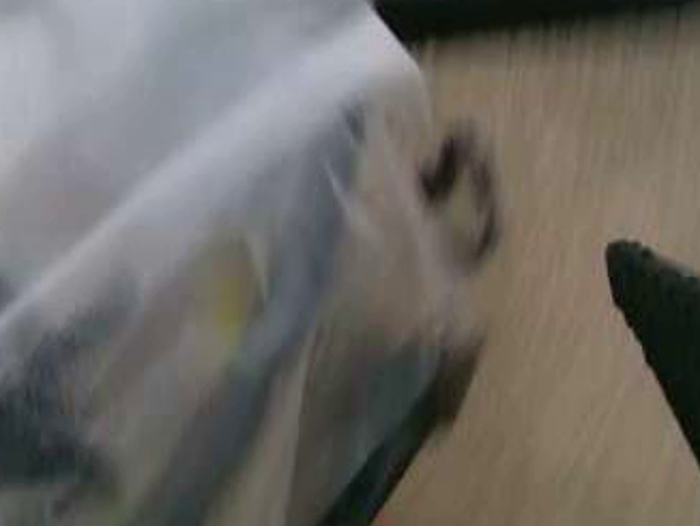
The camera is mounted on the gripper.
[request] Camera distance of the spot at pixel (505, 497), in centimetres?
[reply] I'd estimate 36.2 centimetres.
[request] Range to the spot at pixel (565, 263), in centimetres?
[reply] The depth is 42.8 centimetres.
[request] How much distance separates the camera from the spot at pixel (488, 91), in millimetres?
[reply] It's 500 millimetres away.
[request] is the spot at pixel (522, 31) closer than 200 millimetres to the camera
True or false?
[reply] false
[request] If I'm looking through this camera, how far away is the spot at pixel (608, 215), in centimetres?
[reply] Maybe 44.1 centimetres.
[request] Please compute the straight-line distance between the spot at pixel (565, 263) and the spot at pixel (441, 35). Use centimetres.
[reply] Approximately 14.8 centimetres.
